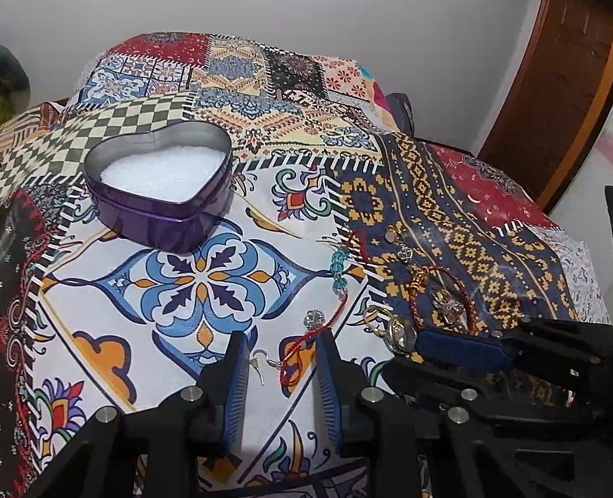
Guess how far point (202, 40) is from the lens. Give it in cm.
Around 55.5 cm.
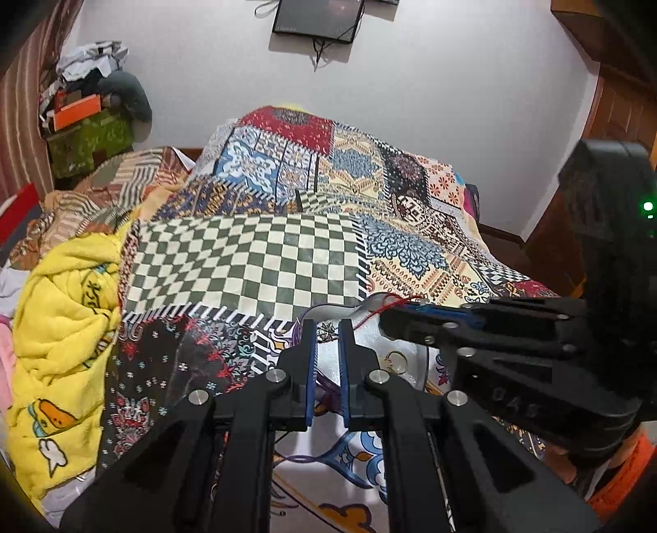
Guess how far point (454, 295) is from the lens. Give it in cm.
Around 24.2 cm.
